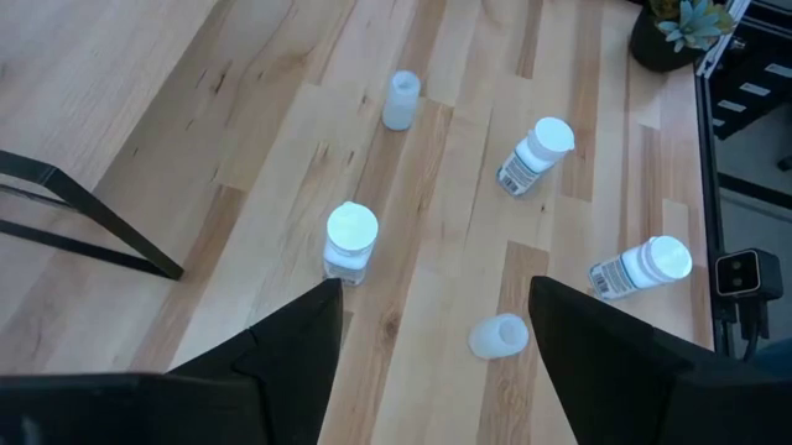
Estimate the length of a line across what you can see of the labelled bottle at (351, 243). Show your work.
Actual size ≈ 3.5 cm
Edge pixels: (326, 236), (371, 250)
Size in pixels = sqrt((371 - 326)^2 + (250 - 236)^2) = 47 px
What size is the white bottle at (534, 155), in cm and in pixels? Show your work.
Actual size ≈ 9.0 cm
Edge pixels: (503, 187), (566, 124)
Size in pixels = sqrt((566 - 503)^2 + (187 - 124)^2) = 89 px
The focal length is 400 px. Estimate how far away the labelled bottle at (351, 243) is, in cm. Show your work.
Distance from the camera = focal length * actual size / size in pixels = 400 * 3.5 / 47 = 29.8 cm
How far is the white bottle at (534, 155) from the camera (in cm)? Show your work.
Distance from the camera = focal length * actual size / size in pixels = 400 * 9.0 / 89 = 40.4 cm
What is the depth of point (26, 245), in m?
0.342
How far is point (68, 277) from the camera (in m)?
0.338
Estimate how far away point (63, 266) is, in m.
0.341
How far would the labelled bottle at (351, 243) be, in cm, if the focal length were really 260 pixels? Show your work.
Distance from the camera = focal length * actual size / size in pixels = 260 * 3.5 / 47 = 19.4 cm
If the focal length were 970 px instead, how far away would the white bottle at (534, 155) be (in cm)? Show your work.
Distance from the camera = focal length * actual size / size in pixels = 970 * 9.0 / 89 = 98.1 cm
